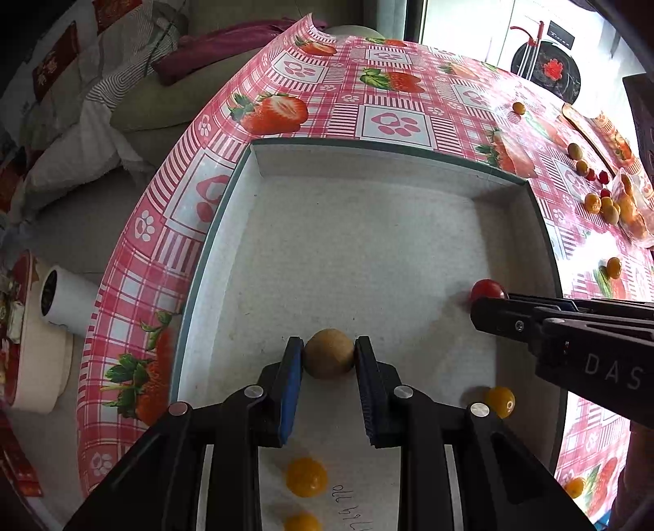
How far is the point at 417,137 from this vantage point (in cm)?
19.9

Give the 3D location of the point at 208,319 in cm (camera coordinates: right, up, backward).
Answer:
(-7.0, -2.3, -13.2)

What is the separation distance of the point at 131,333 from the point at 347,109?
0.27m

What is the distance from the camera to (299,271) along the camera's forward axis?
14.8 cm

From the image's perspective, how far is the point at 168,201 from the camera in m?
0.14

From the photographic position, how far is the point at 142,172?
82.2cm

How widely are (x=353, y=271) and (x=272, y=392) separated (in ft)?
0.29

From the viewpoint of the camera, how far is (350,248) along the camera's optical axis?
0.15m

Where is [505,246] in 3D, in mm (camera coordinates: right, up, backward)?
(129, 23, -151)

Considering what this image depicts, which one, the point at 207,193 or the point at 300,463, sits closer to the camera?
the point at 300,463

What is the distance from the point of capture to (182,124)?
24.18 inches

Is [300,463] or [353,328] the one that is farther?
[353,328]

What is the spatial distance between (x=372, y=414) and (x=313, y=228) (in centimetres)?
11.7

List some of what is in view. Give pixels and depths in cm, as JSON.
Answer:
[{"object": "round brown fruit", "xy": [329, 353], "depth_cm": 10.7}, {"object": "tomato", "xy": [487, 289], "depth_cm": 12.2}, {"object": "shallow white cardboard box", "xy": [368, 229], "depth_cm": 15.7}]

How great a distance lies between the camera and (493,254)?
14.9 centimetres

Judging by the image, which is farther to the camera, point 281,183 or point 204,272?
point 281,183

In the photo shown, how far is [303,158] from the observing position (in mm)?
160

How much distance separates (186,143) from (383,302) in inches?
6.62
